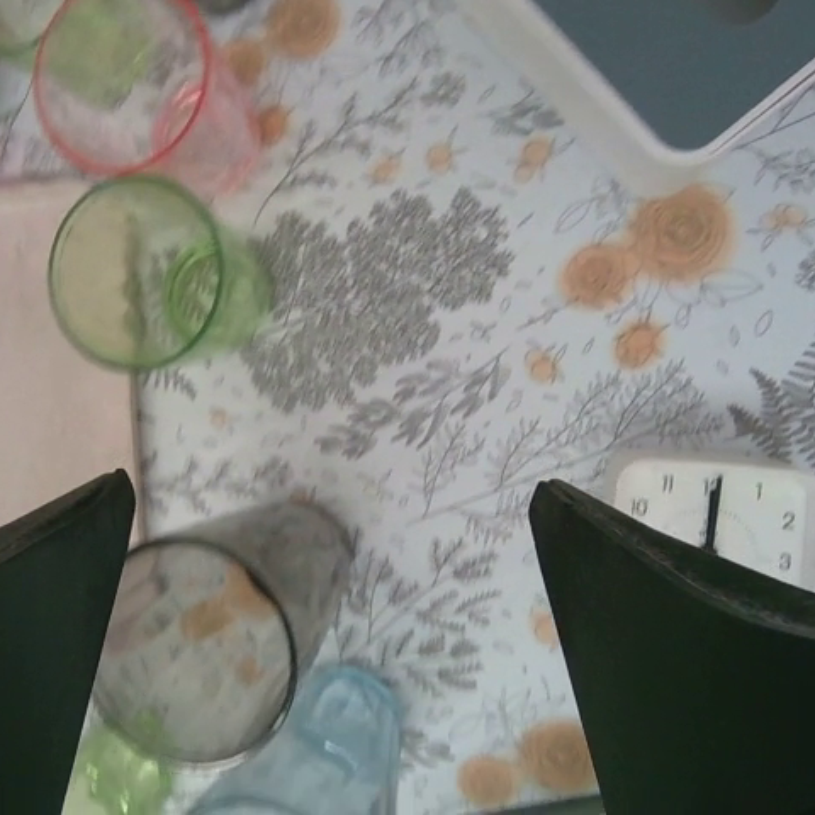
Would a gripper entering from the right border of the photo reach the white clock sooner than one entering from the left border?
Yes

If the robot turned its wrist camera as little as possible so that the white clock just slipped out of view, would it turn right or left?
Left

